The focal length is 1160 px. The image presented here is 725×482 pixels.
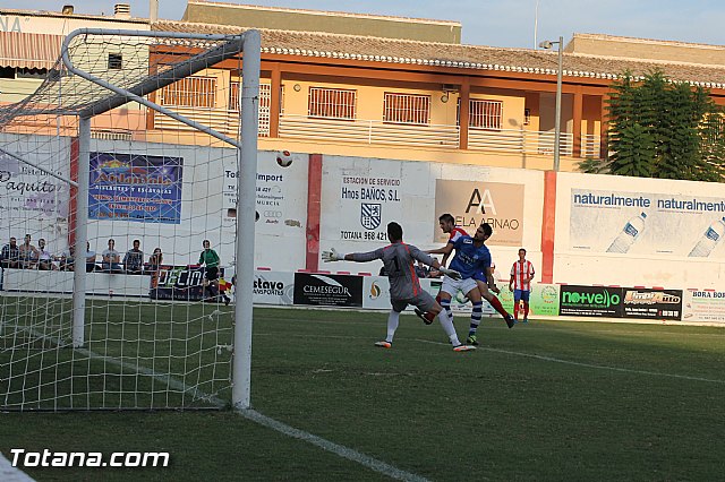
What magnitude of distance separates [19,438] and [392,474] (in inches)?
99.5

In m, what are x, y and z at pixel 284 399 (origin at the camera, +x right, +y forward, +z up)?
(-0.66, 9.95, -1.36)

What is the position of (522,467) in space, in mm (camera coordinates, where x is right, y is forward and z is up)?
(989, 7184, -1401)

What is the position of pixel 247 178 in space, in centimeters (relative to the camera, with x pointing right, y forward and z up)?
(-95, 965, 52)

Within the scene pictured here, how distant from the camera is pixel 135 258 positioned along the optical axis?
25.8m

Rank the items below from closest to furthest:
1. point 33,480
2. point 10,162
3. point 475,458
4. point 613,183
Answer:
1. point 33,480
2. point 475,458
3. point 10,162
4. point 613,183

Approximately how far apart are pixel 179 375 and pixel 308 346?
15.6 feet

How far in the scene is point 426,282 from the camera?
103 ft

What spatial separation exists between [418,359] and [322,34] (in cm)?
3411

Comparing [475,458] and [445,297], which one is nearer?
[475,458]

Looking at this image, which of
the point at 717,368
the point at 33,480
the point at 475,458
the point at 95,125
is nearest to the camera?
the point at 33,480

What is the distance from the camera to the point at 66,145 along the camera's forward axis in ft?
64.0

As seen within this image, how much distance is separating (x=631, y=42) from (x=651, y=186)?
63.9 feet

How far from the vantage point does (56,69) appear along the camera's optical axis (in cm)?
1159

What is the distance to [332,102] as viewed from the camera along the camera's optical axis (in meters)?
46.1

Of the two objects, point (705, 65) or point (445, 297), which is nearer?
point (445, 297)

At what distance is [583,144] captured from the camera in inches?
1932

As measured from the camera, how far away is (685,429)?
30.1 feet

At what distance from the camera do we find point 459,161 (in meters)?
44.6

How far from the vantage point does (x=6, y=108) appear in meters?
15.2

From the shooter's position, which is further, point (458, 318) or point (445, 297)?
point (458, 318)

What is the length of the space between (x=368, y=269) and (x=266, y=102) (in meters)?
13.5

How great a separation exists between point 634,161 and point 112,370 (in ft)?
109
